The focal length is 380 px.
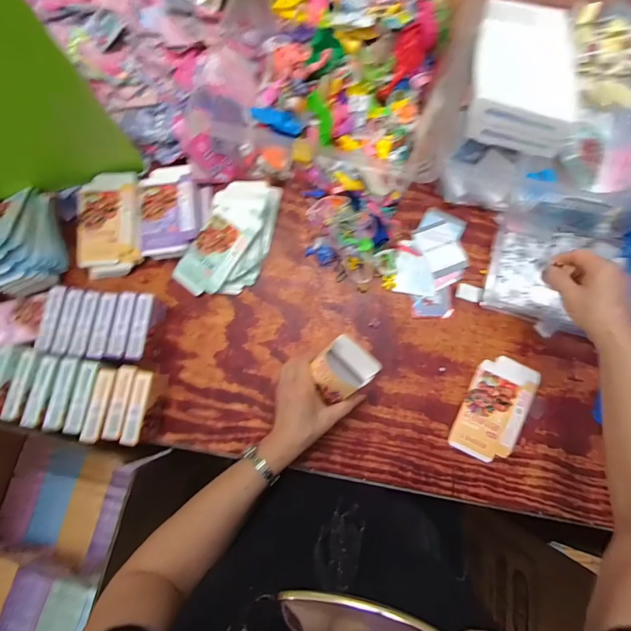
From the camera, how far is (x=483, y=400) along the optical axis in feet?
1.834

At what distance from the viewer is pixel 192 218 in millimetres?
620

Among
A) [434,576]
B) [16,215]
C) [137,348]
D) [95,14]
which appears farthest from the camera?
[95,14]

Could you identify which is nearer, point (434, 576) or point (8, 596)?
point (434, 576)

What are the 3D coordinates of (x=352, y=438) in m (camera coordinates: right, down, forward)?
(0.054, 0.179, 0.558)

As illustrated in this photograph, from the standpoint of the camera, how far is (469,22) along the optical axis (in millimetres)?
573

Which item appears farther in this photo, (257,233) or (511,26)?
(511,26)

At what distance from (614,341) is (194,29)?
0.779 meters

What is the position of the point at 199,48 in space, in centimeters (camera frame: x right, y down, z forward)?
(-20.1, -46.3, 66.8)

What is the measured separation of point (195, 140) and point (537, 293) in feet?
1.900

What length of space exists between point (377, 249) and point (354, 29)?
1.234ft

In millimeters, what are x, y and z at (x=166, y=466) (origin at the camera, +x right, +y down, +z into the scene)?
(-307, 311, 794)

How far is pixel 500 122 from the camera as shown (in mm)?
521

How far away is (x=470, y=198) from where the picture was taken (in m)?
0.617

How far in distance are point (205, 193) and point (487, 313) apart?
1.653 feet

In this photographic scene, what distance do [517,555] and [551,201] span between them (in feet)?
2.059

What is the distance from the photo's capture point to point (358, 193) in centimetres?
61.9

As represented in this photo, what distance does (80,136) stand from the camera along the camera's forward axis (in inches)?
37.27

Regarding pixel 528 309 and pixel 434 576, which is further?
pixel 528 309

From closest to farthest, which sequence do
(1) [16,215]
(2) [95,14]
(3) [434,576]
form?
(3) [434,576] → (1) [16,215] → (2) [95,14]

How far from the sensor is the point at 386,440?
1.840 feet

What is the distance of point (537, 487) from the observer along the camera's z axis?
0.545m

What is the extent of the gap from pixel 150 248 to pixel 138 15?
1.327 feet
